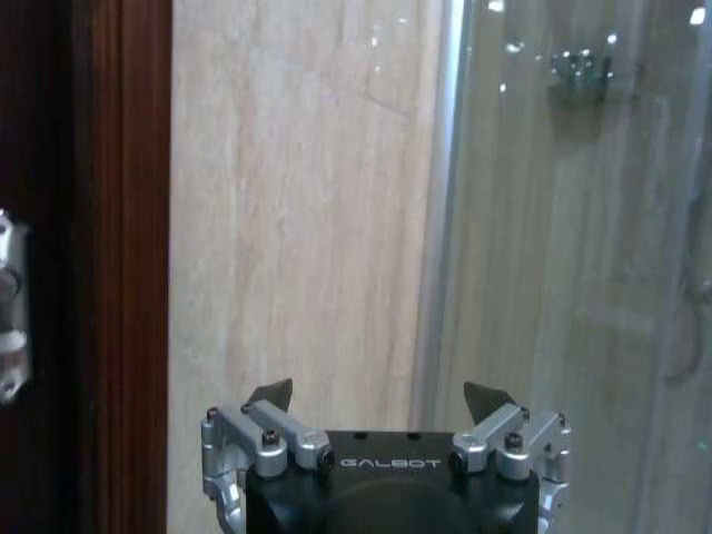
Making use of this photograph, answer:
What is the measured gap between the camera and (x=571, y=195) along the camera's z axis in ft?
1.95

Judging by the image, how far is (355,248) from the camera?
2.001 ft

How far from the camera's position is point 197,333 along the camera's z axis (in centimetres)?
43.1

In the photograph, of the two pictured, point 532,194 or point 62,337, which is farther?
point 532,194

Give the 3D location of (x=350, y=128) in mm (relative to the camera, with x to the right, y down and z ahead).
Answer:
(-17, -170, 573)

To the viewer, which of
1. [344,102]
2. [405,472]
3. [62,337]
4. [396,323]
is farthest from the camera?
[396,323]

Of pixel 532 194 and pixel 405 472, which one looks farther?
pixel 532 194

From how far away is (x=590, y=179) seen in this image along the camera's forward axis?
578mm

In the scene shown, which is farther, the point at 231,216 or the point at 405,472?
the point at 231,216

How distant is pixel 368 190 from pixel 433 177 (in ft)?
0.61

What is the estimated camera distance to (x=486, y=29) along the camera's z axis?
2.267ft

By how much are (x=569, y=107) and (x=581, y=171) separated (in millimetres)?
84

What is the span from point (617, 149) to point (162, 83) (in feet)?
2.06

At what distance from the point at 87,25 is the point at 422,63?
52.9 cm

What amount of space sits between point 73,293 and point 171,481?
0.637 feet

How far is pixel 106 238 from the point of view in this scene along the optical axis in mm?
350

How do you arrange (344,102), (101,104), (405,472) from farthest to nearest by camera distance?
(344,102) → (101,104) → (405,472)

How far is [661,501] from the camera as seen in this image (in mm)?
532

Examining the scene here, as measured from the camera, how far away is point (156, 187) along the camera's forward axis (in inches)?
14.52

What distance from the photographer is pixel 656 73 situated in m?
0.52

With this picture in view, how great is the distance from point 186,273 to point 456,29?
0.61 metres

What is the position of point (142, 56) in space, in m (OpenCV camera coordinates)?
(-0.216, -0.159, 0.353)

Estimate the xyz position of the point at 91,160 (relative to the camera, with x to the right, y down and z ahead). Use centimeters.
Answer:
(-25.9, -8.0, 34.4)
